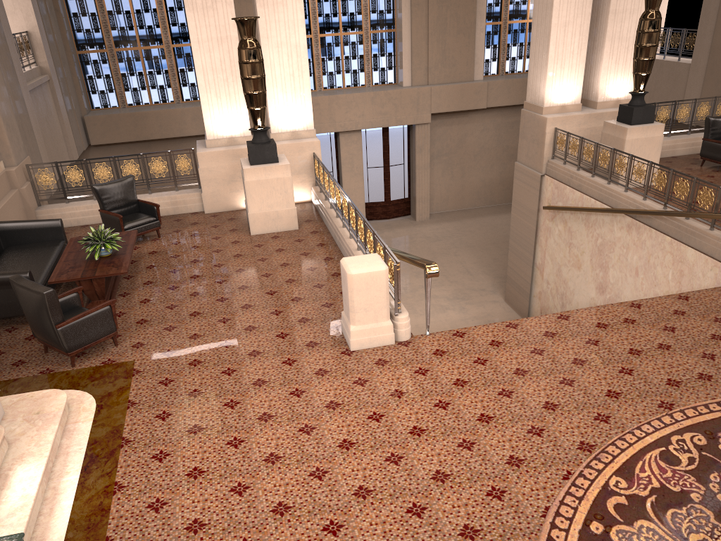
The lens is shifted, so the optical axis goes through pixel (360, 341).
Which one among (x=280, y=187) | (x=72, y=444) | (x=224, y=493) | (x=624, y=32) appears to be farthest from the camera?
(x=624, y=32)

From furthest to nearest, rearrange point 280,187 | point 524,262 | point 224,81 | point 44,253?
1. point 524,262
2. point 224,81
3. point 280,187
4. point 44,253

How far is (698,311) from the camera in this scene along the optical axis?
6.32 meters

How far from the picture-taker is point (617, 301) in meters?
9.51

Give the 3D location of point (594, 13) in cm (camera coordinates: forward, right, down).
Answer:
(1069, 404, -565)

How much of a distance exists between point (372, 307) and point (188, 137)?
1246cm

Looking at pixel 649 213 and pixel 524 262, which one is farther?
pixel 524 262

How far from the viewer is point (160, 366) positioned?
19.4 ft

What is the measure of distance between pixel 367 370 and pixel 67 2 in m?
14.0

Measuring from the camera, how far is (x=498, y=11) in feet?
55.4

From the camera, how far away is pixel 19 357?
6204 mm

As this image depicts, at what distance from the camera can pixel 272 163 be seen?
8.76m

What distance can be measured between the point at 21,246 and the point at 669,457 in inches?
299

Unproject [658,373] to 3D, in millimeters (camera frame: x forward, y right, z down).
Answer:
(5384, 2588, 277)

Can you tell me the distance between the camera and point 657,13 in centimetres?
909

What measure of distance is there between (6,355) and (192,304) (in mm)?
1928

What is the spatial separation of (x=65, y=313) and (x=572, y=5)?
9120 mm

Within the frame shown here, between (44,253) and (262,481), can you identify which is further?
(44,253)

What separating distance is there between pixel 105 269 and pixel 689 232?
279 inches

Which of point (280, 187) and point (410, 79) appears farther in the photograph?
point (410, 79)

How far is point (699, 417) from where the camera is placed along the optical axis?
15.9ft

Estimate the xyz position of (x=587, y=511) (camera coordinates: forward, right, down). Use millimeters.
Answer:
(4050, 1482, 1109)

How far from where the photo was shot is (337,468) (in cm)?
453
